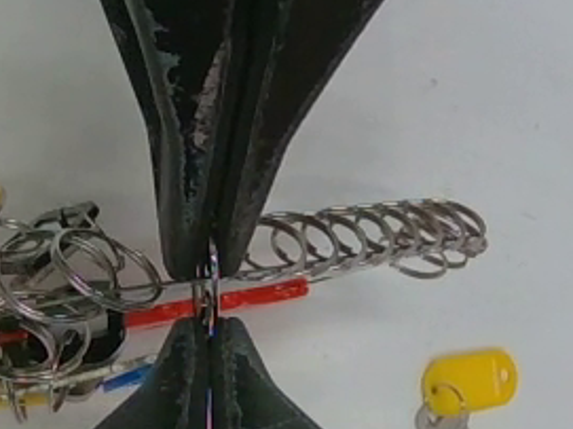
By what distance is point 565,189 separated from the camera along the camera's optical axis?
36.2 centimetres

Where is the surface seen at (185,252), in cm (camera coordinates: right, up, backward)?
(-1.8, -0.7, -14.8)

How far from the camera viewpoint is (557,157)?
361 millimetres

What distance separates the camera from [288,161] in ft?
0.943

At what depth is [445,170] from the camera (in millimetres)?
325

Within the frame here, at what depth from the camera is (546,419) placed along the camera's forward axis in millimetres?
345

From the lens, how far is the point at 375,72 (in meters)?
0.311

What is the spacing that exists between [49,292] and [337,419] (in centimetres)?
14.7

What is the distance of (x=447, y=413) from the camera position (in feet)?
1.020

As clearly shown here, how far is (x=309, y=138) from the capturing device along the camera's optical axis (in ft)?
0.961

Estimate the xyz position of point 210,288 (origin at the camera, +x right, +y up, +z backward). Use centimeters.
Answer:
(-1.4, -1.4, -15.4)

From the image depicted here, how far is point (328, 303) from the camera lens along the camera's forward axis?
292mm

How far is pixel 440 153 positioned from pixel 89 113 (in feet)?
0.464

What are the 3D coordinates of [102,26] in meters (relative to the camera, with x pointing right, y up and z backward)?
(-0.057, 0.058, -0.254)
